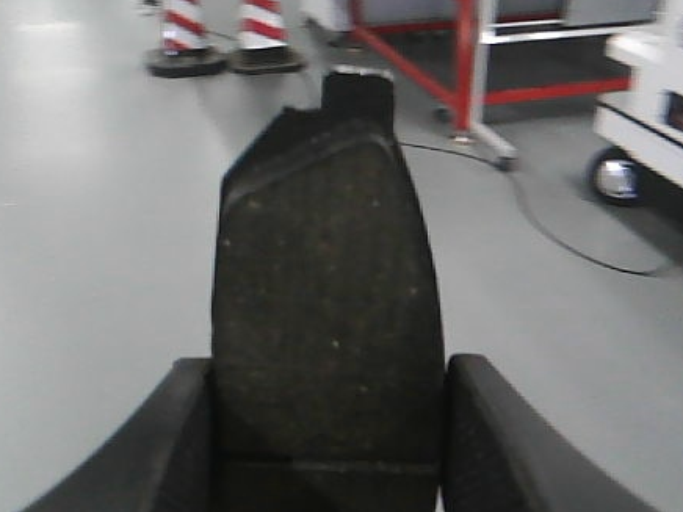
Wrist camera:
Question: For the log: distance between pixel (439, 454) and pixel (195, 121)?
1: 10.0 ft
2: 5.4 ft
Answer: 1

Question: Is pixel (439, 454) more than 0.7 ft from where the picture was taken?
1: No
2: Yes
Answer: 1

Question: Out of pixel (339, 501) and pixel (166, 135), which is closer in?
1: pixel (339, 501)
2: pixel (166, 135)
Answer: 1

Question: I need the actual distance from pixel (166, 135) to pixel (13, 315), not the on-screen one.
1: 7.7 ft
2: 2.1 ft
3: 4.0 ft
4: 1.1 ft
Answer: 3

Question: Please verify whether the lens is less than 2.7 ft from pixel (13, 315).
1: Yes
2: No
Answer: 2

Question: I need the depth offset of pixel (195, 121) relative to pixel (41, 168), please.
1: 0.9 ft
2: 1.4 ft
3: 2.1 ft
4: 0.6 ft
Answer: 2

Question: Need depth of pixel (574, 10) from the camera.
1: 9.2 ft
2: 28.6 ft
3: 16.2 ft
4: 5.2 ft
Answer: 1

